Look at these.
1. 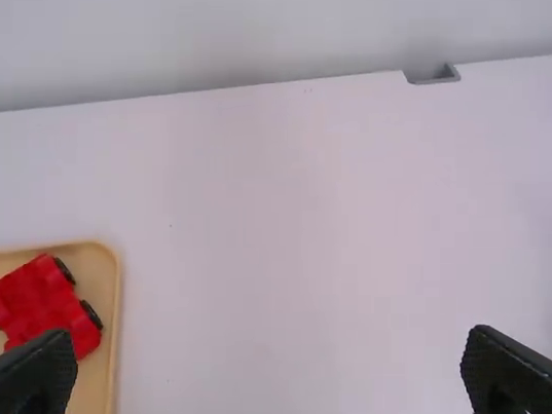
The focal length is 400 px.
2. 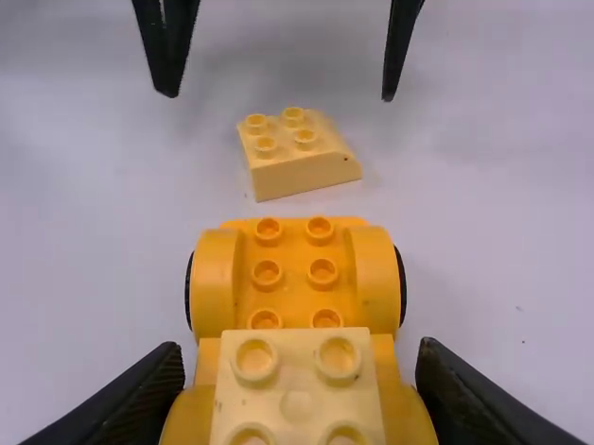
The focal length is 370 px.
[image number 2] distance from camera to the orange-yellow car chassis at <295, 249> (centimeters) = 11.1
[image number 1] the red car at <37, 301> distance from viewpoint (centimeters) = 29.4
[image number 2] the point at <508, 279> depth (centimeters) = 12.9
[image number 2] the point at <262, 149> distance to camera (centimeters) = 14.5
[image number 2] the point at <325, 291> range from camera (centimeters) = 10.1
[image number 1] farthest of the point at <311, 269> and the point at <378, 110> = point at <378, 110>
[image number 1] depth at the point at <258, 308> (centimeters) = 32.3
